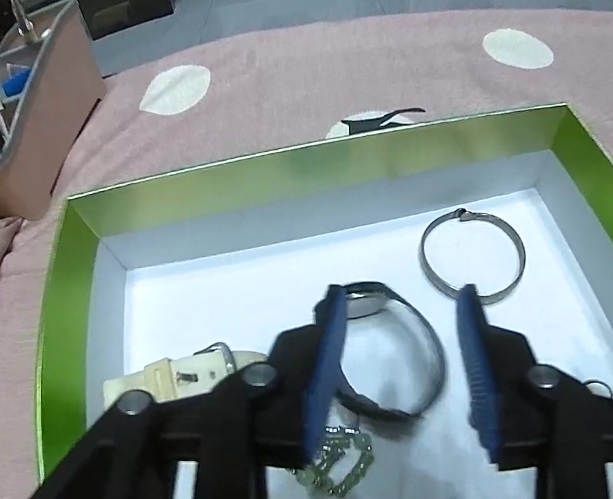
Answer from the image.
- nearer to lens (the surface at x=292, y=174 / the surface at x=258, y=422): The surface at x=258, y=422
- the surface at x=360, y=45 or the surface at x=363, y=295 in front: The surface at x=363, y=295
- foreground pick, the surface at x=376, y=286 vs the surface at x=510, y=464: The surface at x=510, y=464
